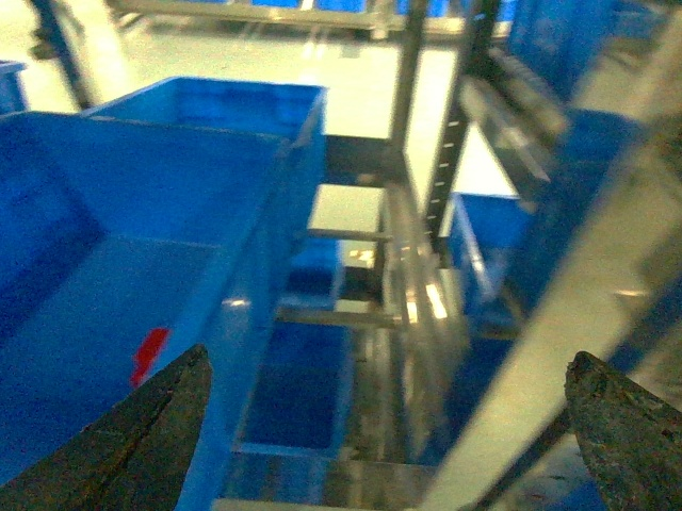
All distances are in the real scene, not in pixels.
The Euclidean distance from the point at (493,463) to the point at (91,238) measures 544 millimeters.
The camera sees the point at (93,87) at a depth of 866 millimeters.
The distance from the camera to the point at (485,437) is 219 millimeters.
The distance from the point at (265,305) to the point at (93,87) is 735 millimeters.
